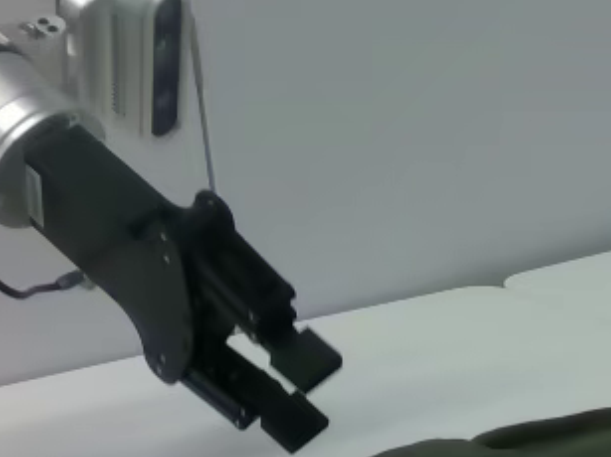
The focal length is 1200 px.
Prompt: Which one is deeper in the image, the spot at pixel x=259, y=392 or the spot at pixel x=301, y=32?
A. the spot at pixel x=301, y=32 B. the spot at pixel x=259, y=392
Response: A

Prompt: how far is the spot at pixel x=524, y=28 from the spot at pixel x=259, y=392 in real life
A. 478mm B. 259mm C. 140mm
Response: A

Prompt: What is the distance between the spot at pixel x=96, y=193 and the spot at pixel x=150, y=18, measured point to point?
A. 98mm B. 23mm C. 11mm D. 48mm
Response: A

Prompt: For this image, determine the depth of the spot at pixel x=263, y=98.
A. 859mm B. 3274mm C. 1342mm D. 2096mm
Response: A

